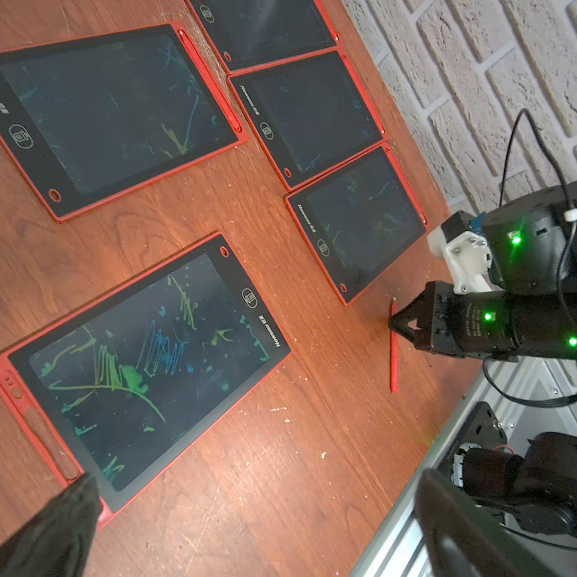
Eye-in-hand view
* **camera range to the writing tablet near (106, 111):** 30.5 cm
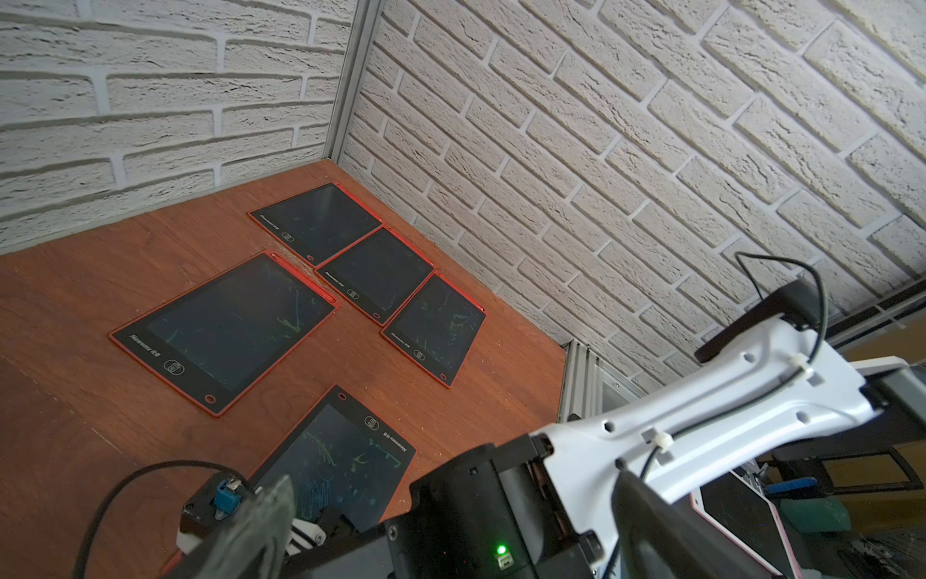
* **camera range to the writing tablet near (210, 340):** 39.5 cm
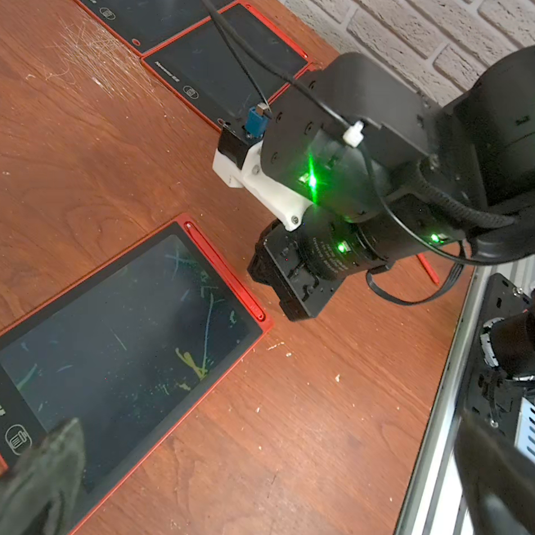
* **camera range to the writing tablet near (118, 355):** 31.8 cm
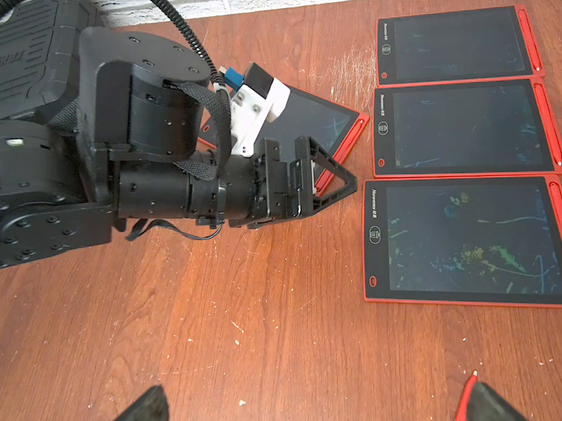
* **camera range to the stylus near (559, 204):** 34.9 cm
